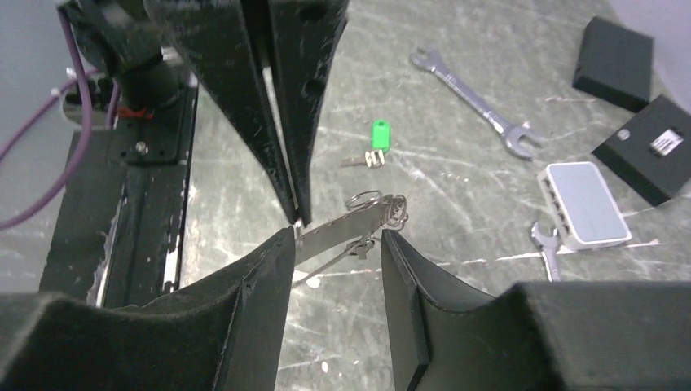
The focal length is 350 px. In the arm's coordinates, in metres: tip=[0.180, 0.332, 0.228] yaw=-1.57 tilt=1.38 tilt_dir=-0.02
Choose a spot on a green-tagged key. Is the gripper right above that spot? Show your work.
Green-tagged key: at (380, 125)
Spot straight below the gripper: (321, 323)
Gap right in the image ≈ 0.063 m
Gap up in the image ≈ 0.239 m
Image right, in the arm's axes = (cos(yaw), sin(yaw)) = (cos(-1.57), sin(-1.57)) = (0.001, -1.000)
Image up, in the arm's axes = (-sin(yaw), cos(yaw)) = (1.000, 0.001)
Move = gap right · image right + gap up · image up = 0.063 · (0.001, -1.000) + 0.239 · (1.000, 0.001) = (0.239, -0.063) m
Goal = tip + move = (0.180, 0.332) + (0.239, -0.063) = (0.419, 0.269) m
Length of the move = √(0.239² + (-0.063)²) = 0.247 m
Lined up (within 0.02 m)? 0.247 ≥ 0.02, so no
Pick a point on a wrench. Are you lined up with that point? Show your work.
Wrench: at (425, 59)
Spot straight below the gripper: (321, 323)
Gap right in the image ≈ 0.134 m
Gap up in the image ≈ 0.366 m
Image right, in the arm's axes = (cos(yaw), sin(yaw)) = (cos(-1.57), sin(-1.57)) = (0.001, -1.000)
Image up, in the arm's axes = (-sin(yaw), cos(yaw)) = (1.000, 0.001)
Move = gap right · image right + gap up · image up = 0.134 · (0.001, -1.000) + 0.366 · (1.000, 0.001) = (0.366, -0.134) m
Goal = tip + move = (0.180, 0.332) + (0.366, -0.134) = (0.546, 0.198) m
Length of the move = √(0.366² + (-0.134)²) = 0.390 m
Lined up (within 0.02 m)? 0.390 ≥ 0.02, so no
